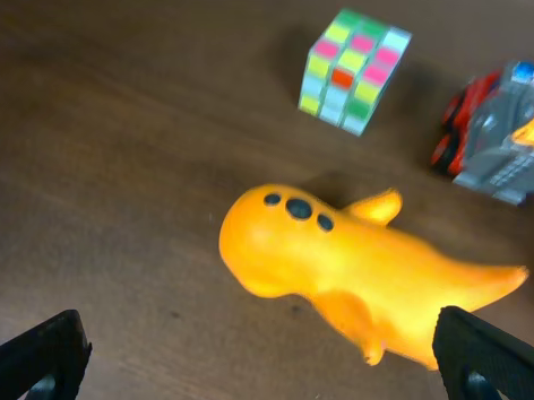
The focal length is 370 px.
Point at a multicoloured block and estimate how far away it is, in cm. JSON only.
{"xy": [358, 50], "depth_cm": 25.6}
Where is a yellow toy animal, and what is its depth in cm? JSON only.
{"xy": [317, 252], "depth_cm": 18.2}
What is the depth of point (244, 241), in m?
0.19
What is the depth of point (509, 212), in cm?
27.1
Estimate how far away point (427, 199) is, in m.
0.27
